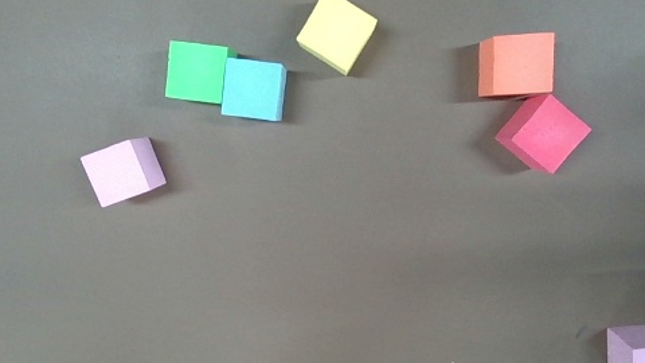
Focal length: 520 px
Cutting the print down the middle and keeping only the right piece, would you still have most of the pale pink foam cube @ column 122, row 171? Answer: no
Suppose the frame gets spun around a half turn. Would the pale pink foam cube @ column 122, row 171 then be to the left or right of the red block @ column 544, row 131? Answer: right
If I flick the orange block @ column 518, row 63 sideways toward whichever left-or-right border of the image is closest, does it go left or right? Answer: right
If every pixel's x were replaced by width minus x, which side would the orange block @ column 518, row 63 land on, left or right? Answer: left
